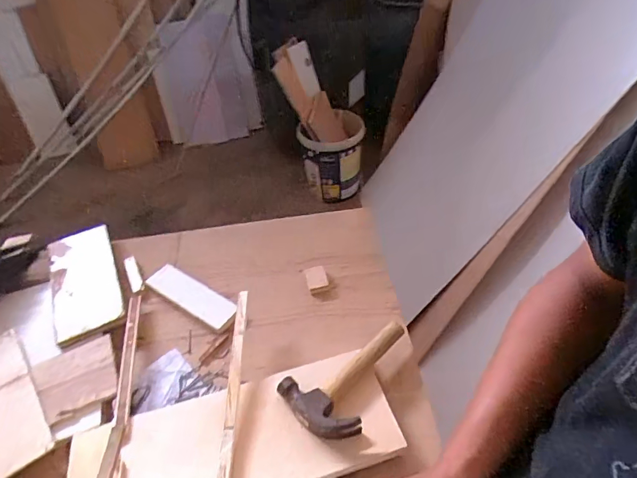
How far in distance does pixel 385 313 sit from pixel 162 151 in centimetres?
168.5

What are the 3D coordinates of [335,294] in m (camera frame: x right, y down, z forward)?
(0.032, 0.103, 0.800)

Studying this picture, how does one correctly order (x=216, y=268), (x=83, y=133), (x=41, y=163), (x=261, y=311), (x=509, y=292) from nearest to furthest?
(x=261, y=311) → (x=216, y=268) → (x=509, y=292) → (x=83, y=133) → (x=41, y=163)

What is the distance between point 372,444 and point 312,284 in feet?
1.03

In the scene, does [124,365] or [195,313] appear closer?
[124,365]

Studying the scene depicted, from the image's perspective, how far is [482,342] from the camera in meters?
1.32

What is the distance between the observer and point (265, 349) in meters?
0.73

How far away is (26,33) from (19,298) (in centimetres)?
172.2

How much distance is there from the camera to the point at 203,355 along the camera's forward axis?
0.73 meters

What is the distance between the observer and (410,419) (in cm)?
61.3

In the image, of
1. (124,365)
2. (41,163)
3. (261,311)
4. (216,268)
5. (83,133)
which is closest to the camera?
(124,365)

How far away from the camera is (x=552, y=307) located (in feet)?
1.39

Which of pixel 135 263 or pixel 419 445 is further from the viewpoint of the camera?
pixel 135 263

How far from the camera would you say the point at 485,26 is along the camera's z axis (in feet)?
3.07

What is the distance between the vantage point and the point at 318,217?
3.250 ft

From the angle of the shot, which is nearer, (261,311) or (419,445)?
(419,445)

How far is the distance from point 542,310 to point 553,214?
35.43 inches

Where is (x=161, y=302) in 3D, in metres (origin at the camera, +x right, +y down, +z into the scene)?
(-0.298, 0.121, 0.813)

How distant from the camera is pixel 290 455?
0.57 m

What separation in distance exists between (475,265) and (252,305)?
2.677 feet

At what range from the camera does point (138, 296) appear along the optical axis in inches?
31.99

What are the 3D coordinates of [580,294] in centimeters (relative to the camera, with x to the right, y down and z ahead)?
(25.3, 5.4, 41.2)

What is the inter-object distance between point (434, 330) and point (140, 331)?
0.93 meters
